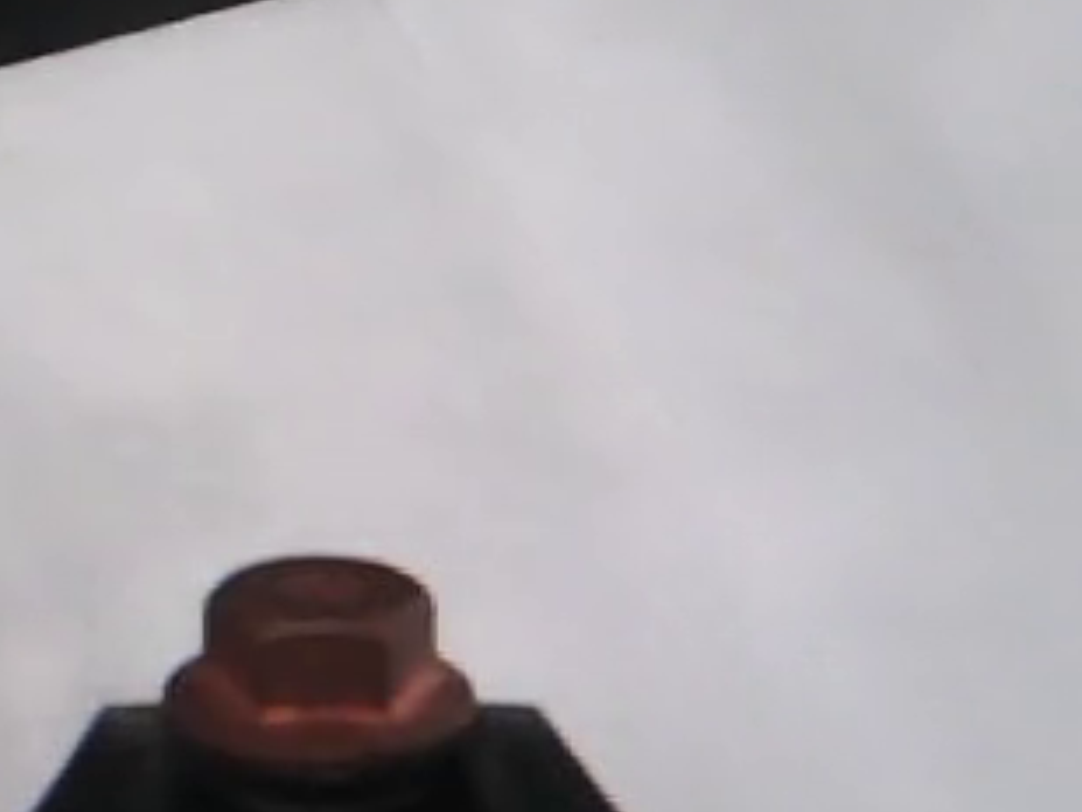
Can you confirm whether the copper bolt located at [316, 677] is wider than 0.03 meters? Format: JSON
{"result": false}
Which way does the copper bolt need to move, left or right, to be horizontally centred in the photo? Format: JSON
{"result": "right"}
